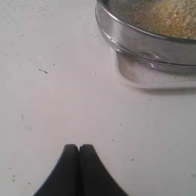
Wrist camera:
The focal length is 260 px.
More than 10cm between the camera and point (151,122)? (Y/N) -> Y
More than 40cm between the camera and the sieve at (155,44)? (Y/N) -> N
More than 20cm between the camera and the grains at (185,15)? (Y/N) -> Y
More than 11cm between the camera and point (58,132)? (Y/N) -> Y
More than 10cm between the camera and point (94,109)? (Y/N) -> Y
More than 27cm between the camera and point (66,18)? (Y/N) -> Y
